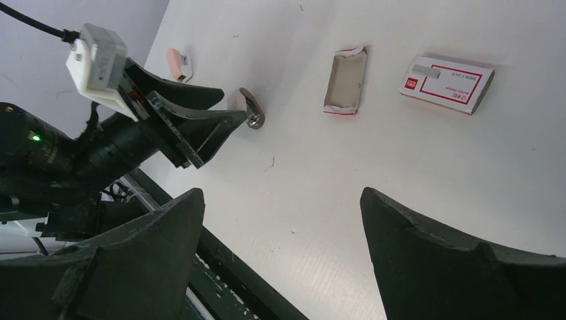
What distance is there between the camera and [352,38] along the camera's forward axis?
0.341 m

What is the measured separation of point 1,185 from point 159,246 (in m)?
0.228

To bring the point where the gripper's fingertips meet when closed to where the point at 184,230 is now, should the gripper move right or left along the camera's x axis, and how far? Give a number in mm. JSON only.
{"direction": "left", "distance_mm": 40}

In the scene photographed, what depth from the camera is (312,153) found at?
0.340 m

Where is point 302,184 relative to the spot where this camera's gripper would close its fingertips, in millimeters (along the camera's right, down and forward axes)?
(22, 11, 190)

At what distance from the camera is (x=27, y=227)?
39.8 cm

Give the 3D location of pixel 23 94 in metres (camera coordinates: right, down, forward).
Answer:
(-0.564, -0.142, 0.612)

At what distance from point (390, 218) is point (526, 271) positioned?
59 mm

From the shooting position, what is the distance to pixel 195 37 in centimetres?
57.4

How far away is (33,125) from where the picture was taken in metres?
0.222

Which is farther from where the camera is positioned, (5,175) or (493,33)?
(493,33)

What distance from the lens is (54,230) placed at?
41.8cm

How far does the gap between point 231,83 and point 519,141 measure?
0.381 metres

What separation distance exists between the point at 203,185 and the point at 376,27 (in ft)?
1.085

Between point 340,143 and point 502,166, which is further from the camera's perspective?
point 340,143

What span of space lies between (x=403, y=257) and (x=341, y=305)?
21.6 cm

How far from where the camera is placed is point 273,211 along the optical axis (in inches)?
14.10

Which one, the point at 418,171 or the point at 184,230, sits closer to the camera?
the point at 184,230

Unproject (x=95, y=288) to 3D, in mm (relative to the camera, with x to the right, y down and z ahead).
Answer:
(-42, 28, 62)

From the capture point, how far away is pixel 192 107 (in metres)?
0.356

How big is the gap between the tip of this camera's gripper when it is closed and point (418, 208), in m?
0.164

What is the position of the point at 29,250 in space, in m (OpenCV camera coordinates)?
(-0.622, 0.219, 0.689)

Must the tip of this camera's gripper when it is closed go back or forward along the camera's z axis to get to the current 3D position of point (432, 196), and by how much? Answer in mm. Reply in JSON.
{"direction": "forward", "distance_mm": 103}

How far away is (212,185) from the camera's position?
0.443 metres

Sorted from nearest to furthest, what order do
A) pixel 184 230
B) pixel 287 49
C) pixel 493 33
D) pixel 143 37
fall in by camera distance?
pixel 184 230, pixel 493 33, pixel 287 49, pixel 143 37

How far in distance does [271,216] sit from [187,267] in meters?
0.238

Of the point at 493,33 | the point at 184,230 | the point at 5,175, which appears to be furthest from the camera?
the point at 493,33
